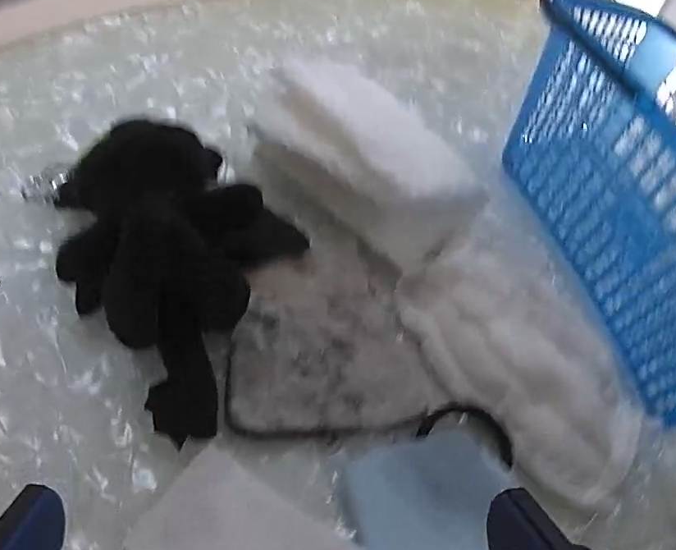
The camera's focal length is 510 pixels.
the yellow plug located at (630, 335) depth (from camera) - No yellow plug in view
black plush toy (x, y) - (167, 250)
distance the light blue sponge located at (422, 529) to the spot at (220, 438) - 10cm
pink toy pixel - No pink toy visible
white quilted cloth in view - Yep
